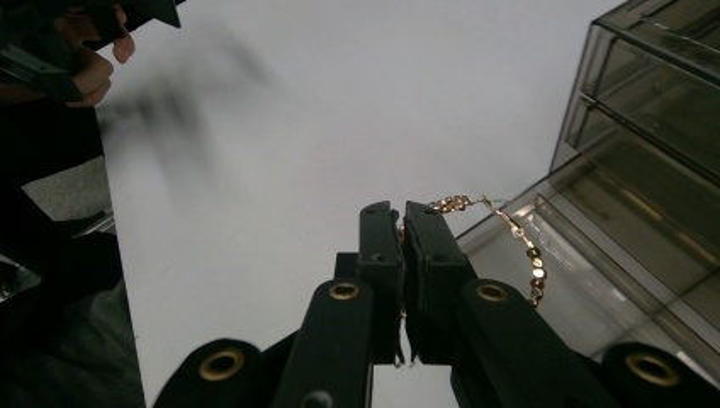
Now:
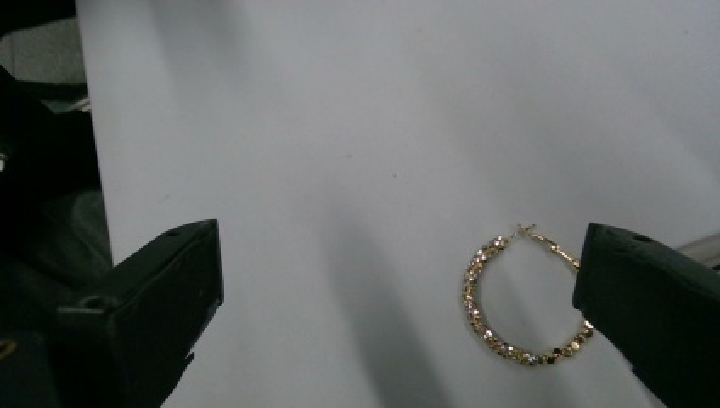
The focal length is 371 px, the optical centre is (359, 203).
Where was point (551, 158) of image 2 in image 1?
[398, 206]
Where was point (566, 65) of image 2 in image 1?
[404, 153]
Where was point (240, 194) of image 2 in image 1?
[216, 259]
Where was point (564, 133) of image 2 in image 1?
[405, 191]
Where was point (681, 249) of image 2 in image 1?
[469, 244]
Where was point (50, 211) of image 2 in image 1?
[72, 312]
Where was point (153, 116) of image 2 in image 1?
[158, 220]
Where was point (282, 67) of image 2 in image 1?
[241, 177]
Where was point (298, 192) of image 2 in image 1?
[252, 252]
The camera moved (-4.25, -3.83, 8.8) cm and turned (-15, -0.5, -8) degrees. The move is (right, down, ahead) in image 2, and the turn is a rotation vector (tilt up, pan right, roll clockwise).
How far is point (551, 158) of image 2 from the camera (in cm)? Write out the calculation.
Same point in image 1: (398, 206)
Lens distortion: small
Without the rotation = (398, 206) rotated by (15, 0.5, 8) degrees = (409, 113)
Disparity in x = 409 − 551 = -142 px
Pixels from centre = 409 − 359 = 50 px
Depth = (focal length × move right − pixels from centre × move ahead) / disparity = (371 × (-4.25) − 50 × 8.8) / (-142) = (-1576.75 − 440) / (-142) = -2016.75 / (-142) = 14.2 cm
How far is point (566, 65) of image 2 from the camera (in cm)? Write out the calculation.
Same point in image 1: (404, 153)
Lens distortion: small
Without the rotation = (404, 153) rotated by (15, 0.5, 8) degrees = (425, 56)
Disparity in x = 425 − 566 = -141 px
Pixels from centre = 425 − 359 = 66 px
Depth = (focal length × move right − pixels from centre × move ahead) / disparity = (371 × (-4.25) − 66 × 8.8) / (-141) = (-1576.75 − 580.8) / (-141) = -2157.55 / (-141) = 15.3 cm
